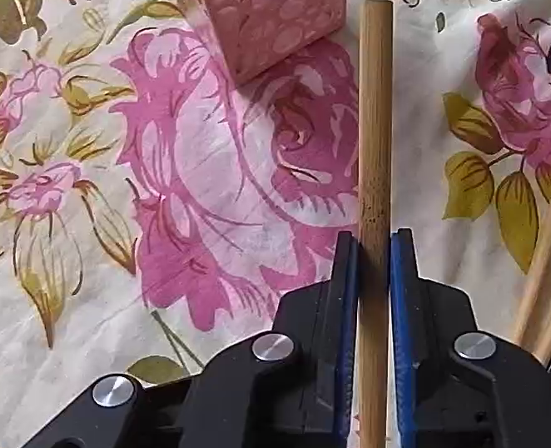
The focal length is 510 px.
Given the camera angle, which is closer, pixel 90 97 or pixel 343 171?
pixel 343 171

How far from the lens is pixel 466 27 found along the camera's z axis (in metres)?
0.235

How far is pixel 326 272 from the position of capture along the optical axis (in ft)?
0.706

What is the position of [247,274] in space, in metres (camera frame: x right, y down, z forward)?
(-0.012, 0.022, 0.219)

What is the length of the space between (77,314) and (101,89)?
114 mm

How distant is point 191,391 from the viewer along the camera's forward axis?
0.249 ft

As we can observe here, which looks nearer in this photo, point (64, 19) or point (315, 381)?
point (315, 381)

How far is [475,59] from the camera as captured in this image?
22.7 cm

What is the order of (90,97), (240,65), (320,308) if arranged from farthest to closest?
(90,97) > (240,65) > (320,308)

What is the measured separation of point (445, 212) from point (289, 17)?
0.111m

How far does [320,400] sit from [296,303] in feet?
0.084

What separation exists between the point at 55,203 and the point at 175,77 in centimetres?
8.8

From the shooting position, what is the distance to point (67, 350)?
219 millimetres

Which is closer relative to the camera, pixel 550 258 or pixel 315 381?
pixel 315 381

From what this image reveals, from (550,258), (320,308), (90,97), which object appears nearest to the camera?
(320,308)

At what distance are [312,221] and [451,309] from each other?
131mm

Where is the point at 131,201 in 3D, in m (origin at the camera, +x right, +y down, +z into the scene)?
(-0.067, -0.009, 0.235)

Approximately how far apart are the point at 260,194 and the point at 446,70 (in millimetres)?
108

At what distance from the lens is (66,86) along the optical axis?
0.842 ft

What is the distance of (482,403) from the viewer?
0.241 ft

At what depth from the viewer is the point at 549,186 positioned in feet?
0.694

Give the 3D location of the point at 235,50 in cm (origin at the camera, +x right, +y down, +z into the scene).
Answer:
(-1.9, -7.4, 21.5)

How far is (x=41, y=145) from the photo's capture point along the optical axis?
248mm
